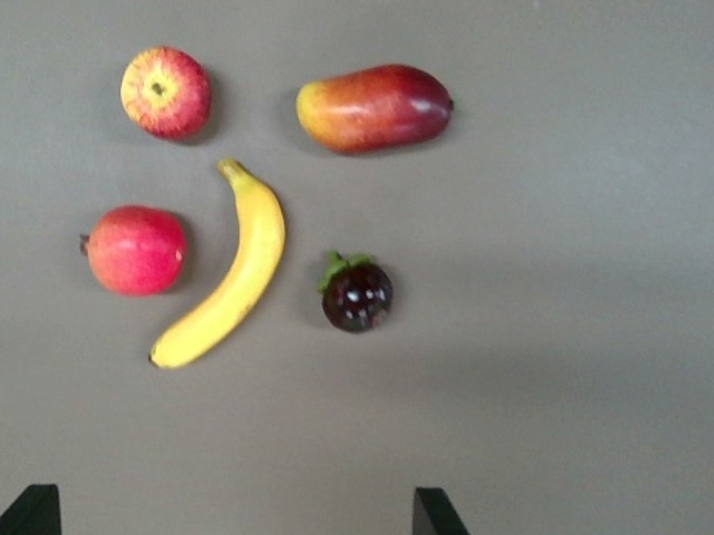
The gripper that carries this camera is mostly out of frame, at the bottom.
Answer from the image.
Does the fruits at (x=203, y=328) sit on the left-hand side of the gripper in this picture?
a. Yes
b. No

a

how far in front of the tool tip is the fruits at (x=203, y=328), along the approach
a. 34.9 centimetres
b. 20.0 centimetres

a

